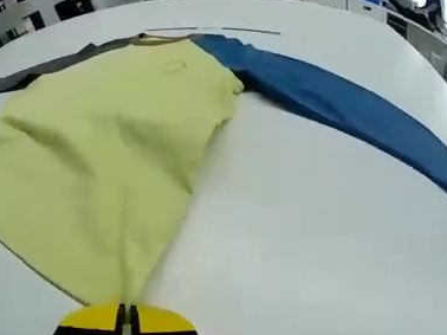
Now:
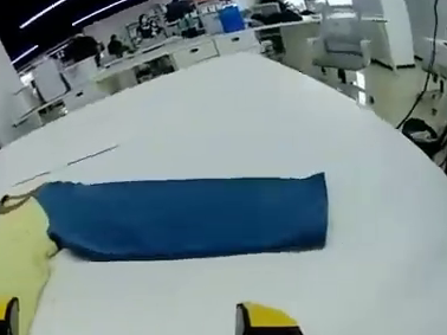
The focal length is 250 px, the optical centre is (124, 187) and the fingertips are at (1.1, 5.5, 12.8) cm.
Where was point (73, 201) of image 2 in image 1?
[250, 56]
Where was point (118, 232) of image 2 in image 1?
[317, 100]
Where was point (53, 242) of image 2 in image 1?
[239, 80]
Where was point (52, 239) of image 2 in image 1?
[238, 77]
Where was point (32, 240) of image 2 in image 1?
[198, 75]
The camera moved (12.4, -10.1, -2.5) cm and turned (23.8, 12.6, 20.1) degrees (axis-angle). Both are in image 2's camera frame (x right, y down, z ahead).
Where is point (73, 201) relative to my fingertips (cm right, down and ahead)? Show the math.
In image 1: (250, 56)
Lens distortion: too large to triangulate
Estimated depth ≈ 36.3 cm
Right of the camera ≈ -7.4 cm
Down from the camera ≈ 2.2 cm
Offset = (right, down, depth) - fingertips = (-7.4, 2.2, 36.3) - (1.1, 5.5, 12.8) = (-8.5, -3.3, 23.5) cm
Between the fingers? no
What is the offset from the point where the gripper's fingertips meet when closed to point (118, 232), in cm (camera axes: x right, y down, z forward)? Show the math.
In image 1: (317, 100)
Lens distortion: too large to triangulate
Estimated depth ≈ 26.7 cm
Right of the camera = (x - centre x) × depth / focal length = (118 - 124) × 26.7 / 250 = -0.6 cm
Down from the camera = (y - centre y) × depth / focal length = (232 - 187) × 26.7 / 250 = 4.8 cm
Offset = (right, down, depth) - fingertips = (-0.6, 4.8, 26.7) - (1.1, 5.5, 12.8) = (-1.7, -0.7, 13.9) cm
Between the fingers? no
